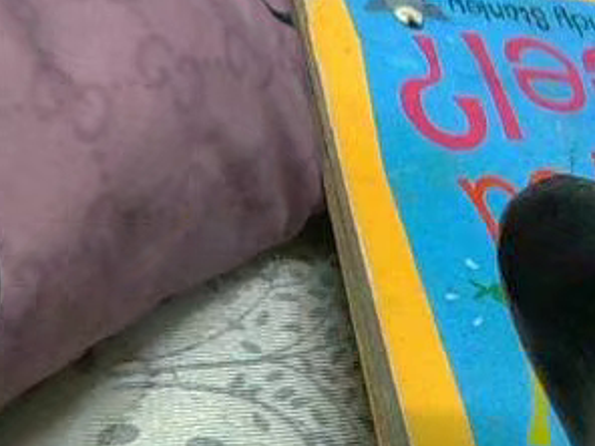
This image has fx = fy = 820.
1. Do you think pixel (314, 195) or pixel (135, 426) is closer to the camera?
Pixel (135, 426).
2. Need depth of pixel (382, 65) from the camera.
20.6 centimetres.
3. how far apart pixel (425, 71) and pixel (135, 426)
11.2 centimetres.
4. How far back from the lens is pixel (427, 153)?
19.4 centimetres.
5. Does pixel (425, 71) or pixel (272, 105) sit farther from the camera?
Pixel (425, 71).
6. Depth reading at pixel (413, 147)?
19.3 centimetres.
